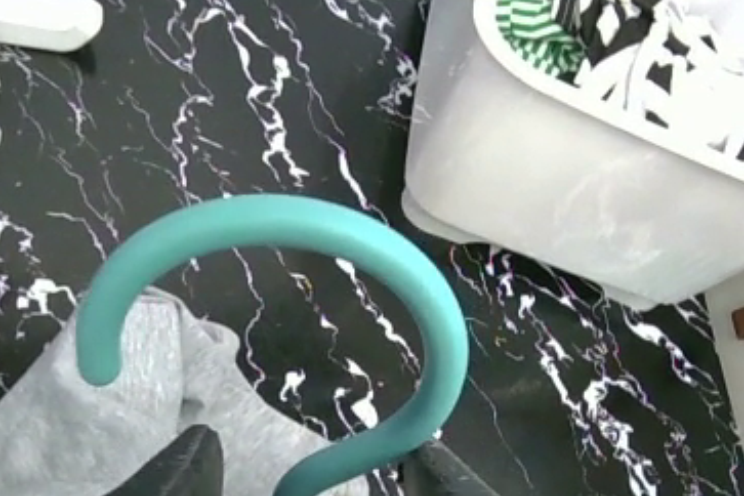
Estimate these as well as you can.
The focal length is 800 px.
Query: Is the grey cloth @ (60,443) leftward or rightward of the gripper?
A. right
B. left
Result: B.
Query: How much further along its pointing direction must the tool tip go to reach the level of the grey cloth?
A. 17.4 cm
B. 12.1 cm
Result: B.
